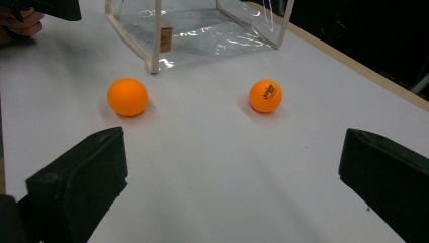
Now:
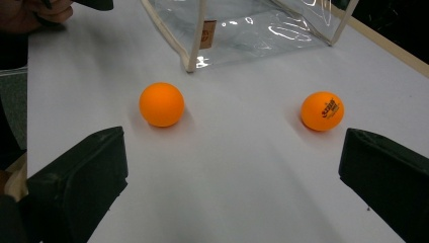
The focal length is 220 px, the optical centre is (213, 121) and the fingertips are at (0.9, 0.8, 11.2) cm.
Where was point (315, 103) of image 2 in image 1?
[258, 89]
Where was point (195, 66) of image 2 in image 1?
[158, 67]
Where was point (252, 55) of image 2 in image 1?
[209, 58]
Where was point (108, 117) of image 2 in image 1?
[80, 113]
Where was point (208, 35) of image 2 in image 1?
[167, 40]
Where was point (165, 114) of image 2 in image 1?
[131, 105]
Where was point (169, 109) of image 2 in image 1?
[134, 101]
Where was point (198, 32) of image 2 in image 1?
[157, 37]
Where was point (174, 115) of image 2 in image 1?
[139, 106]
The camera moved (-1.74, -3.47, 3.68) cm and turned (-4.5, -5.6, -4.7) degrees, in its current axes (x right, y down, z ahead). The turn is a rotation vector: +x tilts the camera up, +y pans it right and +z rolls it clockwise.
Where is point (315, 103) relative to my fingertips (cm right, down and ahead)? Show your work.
In image 1: (258, 89)
Lens distortion: small
With the camera's turn undone = (258, 89) rotated by (4.5, 5.6, 4.7) degrees = (285, 75)
Parallax in x = 285 - 315 = -30 px
Pixels from centre = 285 - 213 = 72 px
Depth = (focal length * move right - pixels from centre * move ahead) / parallax = (220 * (-1.74) - 72 * 3.68) / (-30) = (-382.8 - 264.96) / (-30) = -647.76 / (-30) = 21.6 cm
Right of the camera = (x - centre x) * depth / focal length = (315 - 213) * 21.6 / 220 = 10.0 cm
Down from the camera = (y - centre y) * depth / focal length = (103 - 121) * 21.6 / 220 = -1.8 cm
Offset = (right, down, depth) - fingertips = (10.0, -1.8, 21.6) - (0.9, 0.8, 11.2) = (9.1, -2.6, 10.4) cm
Between the fingers? no
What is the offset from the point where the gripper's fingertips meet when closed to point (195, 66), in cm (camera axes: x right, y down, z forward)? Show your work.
In image 1: (158, 67)
Lens distortion: small
With the camera's turn undone = (158, 67) rotated by (4.5, 5.6, 4.7) degrees = (185, 46)
Parallax in y = 46 - 66 = -20 px
Pixels from centre = 46 - 121 = -75 px
Depth = (focal length * move down - pixels from centre * move ahead) / parallax = (220 * (-3.47) - (-75) * 3.68) / (-20) = (-763.4 - (-276)) / (-20) = -487.4 / (-20) = 24.4 cm
Right of the camera = (x - centre x) * depth / focal length = (195 - 213) * 24.4 / 220 = -2.0 cm
Down from the camera = (y - centre y) * depth / focal length = (66 - 121) * 24.4 / 220 = -6.1 cm
Offset = (right, down, depth) - fingertips = (-2.0, -6.1, 24.4) - (0.9, 0.8, 11.2) = (-2.9, -6.9, 13.2) cm
Between the fingers? no
